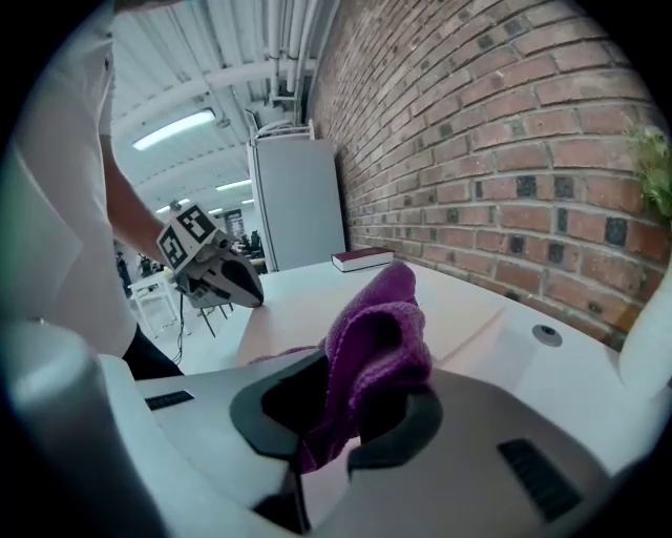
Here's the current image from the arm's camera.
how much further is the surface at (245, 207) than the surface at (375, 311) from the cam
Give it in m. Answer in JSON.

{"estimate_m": 3.822}

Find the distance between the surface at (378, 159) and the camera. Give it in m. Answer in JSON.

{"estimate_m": 0.627}

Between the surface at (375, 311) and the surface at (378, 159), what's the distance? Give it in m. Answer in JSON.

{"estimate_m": 0.780}

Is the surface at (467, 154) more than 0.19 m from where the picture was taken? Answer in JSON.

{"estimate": true}

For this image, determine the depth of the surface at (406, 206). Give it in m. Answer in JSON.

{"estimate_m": 0.544}

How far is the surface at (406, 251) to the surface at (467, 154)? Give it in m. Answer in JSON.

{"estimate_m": 0.397}

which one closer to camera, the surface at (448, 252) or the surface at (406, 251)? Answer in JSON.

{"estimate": "surface at (448, 252)"}

